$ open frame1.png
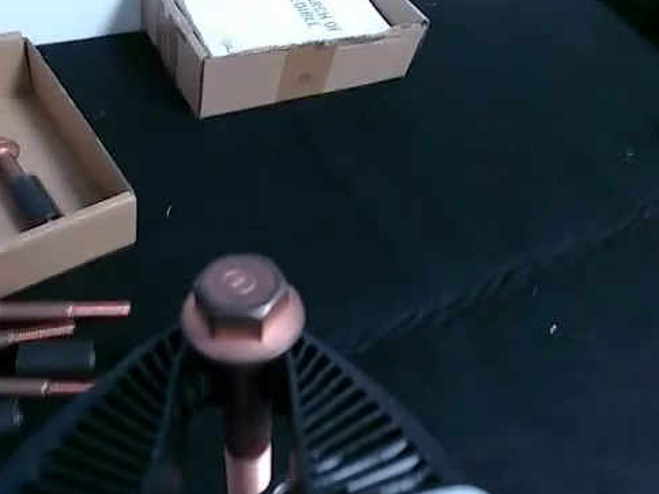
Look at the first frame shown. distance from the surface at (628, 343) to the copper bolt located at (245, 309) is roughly 13.3 inches
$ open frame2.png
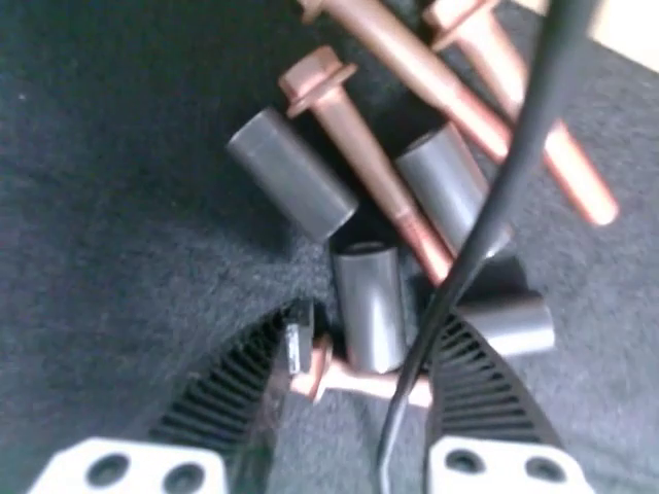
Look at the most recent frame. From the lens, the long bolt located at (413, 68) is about 4.6 inches away.
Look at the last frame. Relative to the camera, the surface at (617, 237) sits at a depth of 5.2 inches.
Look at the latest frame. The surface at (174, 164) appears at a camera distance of 5.2 inches.
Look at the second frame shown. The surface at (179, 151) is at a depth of 5.2 inches.
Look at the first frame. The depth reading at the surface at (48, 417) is 10.7 inches.
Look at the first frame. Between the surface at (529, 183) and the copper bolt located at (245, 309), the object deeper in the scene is the surface at (529, 183).
